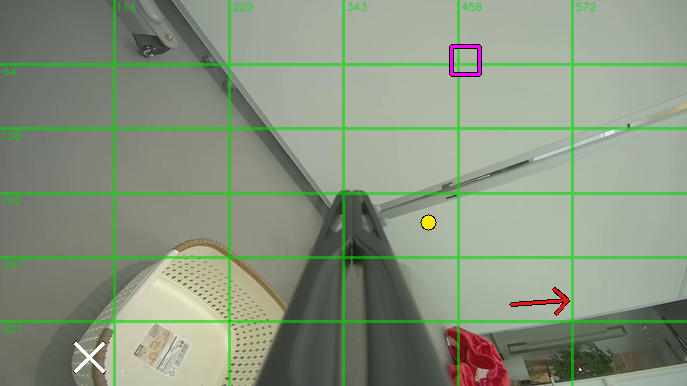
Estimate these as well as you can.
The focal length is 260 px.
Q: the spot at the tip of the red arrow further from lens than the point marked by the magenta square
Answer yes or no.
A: Yes
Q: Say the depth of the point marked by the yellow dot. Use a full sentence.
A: In camera coordinates, the point marked by the yellow dot has a depth of 37.9 in.
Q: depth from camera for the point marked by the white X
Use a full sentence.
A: The distance from the camera to the point marked by the white X is 10.6 in.
